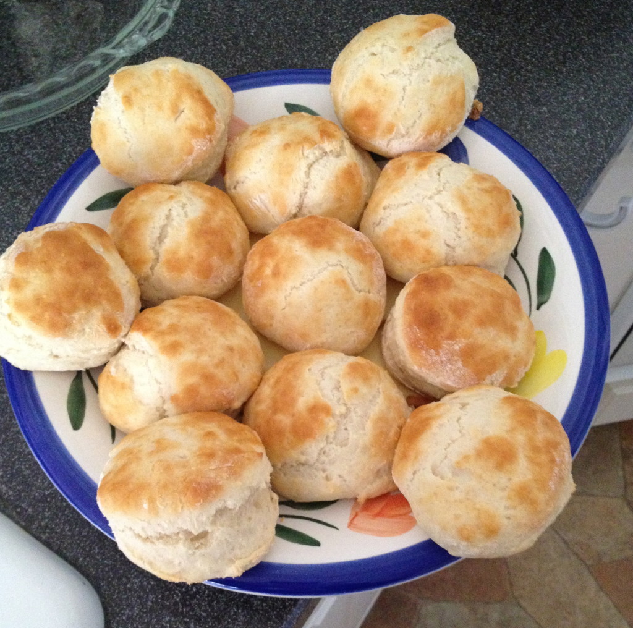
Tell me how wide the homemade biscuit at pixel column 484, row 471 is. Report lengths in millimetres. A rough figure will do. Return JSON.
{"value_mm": 73}
